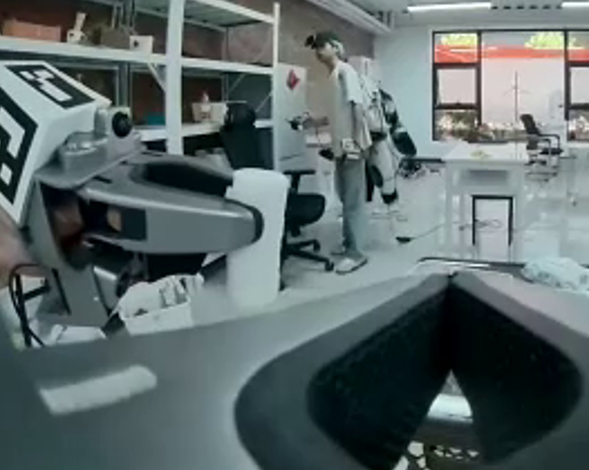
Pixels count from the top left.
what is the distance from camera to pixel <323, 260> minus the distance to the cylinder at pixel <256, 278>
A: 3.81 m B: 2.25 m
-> B
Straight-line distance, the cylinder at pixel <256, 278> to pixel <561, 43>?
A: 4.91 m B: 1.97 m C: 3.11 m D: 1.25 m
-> A
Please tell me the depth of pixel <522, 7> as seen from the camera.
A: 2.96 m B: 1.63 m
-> A
